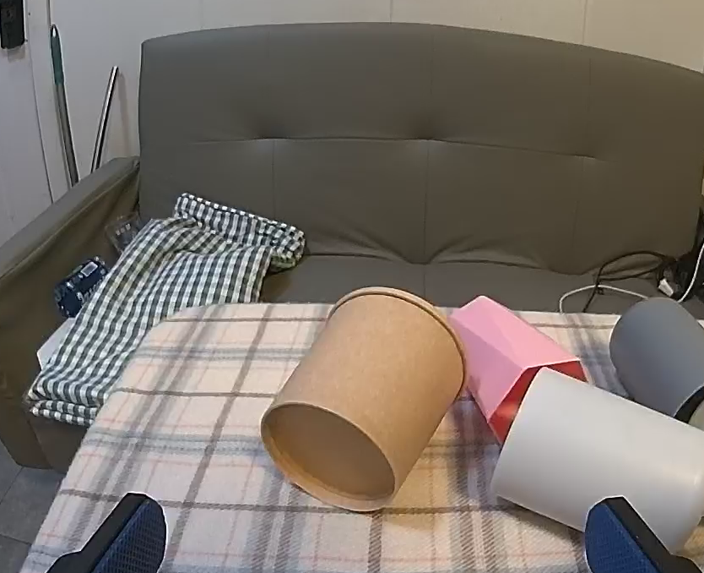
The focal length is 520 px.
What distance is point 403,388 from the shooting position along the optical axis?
9.31 inches

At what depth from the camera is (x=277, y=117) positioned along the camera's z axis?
945mm

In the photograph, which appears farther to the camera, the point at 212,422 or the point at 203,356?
the point at 203,356

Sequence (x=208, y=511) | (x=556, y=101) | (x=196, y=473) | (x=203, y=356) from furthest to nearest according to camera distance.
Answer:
(x=556, y=101)
(x=203, y=356)
(x=196, y=473)
(x=208, y=511)

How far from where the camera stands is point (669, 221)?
90.5 centimetres

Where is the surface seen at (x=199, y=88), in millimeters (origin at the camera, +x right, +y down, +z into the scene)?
(-298, -395, 942)

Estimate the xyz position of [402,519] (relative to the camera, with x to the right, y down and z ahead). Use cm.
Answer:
(2.5, 11.6, 24.2)

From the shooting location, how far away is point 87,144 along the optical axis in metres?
1.112

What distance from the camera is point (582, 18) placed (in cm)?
88.6

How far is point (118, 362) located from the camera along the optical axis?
65.1 centimetres

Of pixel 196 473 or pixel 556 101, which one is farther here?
pixel 556 101

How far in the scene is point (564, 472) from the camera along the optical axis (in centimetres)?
20.8

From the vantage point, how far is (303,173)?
969 millimetres

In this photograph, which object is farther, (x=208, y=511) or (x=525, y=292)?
(x=525, y=292)

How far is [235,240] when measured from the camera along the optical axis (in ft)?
3.037

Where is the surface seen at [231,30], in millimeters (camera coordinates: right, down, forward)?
(-234, -502, 908)

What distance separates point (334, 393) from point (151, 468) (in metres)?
0.129

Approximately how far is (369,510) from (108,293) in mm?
639

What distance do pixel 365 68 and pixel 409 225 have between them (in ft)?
1.015

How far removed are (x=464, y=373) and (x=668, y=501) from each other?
13.1 centimetres

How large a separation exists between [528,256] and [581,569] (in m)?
0.817

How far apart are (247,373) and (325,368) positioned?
0.129 m

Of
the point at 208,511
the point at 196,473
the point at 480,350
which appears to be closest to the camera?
the point at 208,511
